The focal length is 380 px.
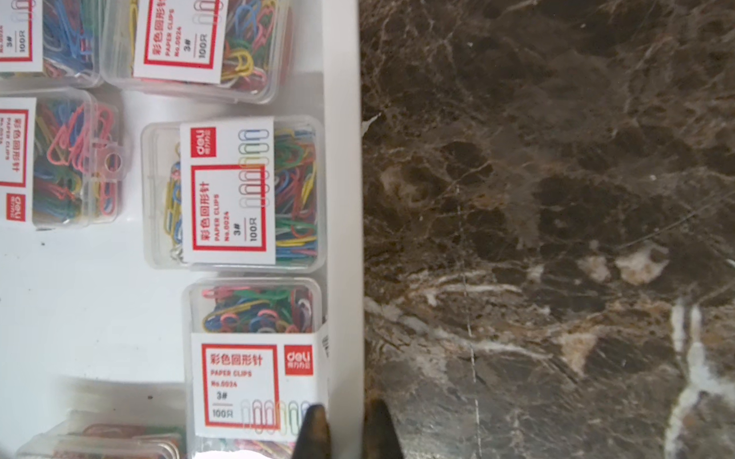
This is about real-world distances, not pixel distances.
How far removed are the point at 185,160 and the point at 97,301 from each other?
0.273 ft

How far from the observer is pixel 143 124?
0.510 feet

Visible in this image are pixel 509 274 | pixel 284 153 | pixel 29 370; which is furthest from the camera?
pixel 29 370

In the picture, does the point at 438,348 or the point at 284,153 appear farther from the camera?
the point at 438,348

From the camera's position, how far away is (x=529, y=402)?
15.3 cm

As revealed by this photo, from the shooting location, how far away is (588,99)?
0.141 meters

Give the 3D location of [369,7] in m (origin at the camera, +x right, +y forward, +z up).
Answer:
(0.001, 0.149, 0.082)

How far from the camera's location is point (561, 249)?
0.147 metres

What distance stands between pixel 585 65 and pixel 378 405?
129mm

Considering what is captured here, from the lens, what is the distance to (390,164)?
0.500ft

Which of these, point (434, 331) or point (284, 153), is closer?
point (284, 153)

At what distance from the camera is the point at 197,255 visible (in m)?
0.135

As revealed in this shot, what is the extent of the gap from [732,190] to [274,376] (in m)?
0.167

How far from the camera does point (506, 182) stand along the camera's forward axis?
0.483 feet

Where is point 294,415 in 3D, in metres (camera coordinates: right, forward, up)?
(-0.026, 0.134, -0.060)

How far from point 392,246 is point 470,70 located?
0.070m

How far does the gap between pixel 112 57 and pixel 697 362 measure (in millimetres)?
241

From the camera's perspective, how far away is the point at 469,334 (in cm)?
15.4

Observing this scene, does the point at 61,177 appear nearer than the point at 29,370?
Yes

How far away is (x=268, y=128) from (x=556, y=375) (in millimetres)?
135

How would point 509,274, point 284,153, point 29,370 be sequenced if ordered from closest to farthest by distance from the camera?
point 284,153 < point 509,274 < point 29,370

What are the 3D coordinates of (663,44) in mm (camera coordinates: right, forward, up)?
(102, 136, 60)

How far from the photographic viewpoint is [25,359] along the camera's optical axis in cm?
17.3
